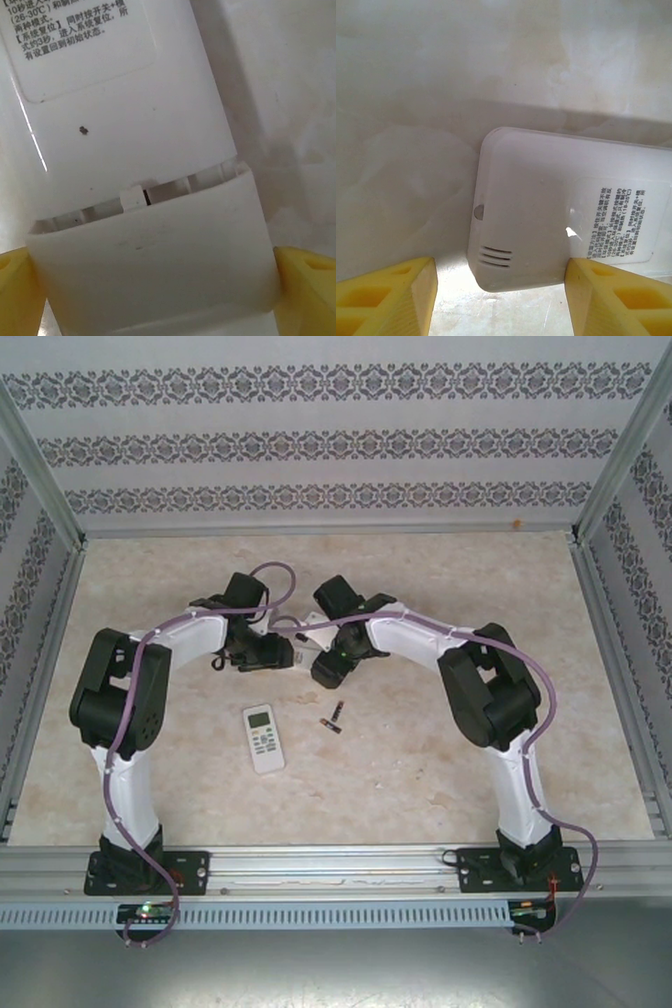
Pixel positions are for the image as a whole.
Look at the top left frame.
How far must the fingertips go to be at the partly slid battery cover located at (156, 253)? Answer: 1.3 centimetres
